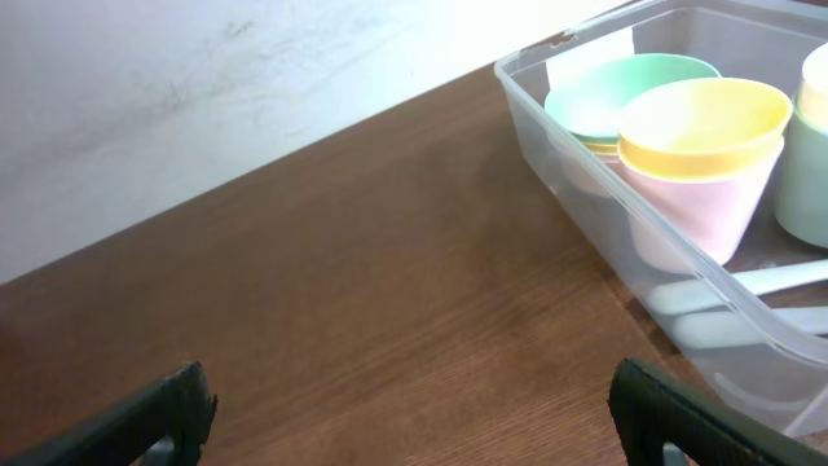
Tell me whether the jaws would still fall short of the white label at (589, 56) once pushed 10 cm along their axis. yes
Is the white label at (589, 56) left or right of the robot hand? right
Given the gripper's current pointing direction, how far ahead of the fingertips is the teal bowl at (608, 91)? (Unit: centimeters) 31.1 cm
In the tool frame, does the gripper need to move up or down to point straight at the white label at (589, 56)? up
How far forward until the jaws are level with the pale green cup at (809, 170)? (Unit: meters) 0.144 m
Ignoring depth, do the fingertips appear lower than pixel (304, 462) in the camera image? no
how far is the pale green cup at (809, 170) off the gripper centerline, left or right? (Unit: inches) right: 8.3 in
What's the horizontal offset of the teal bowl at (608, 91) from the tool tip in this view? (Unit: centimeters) right: 16.7 cm
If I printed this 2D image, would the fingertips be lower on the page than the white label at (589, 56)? yes
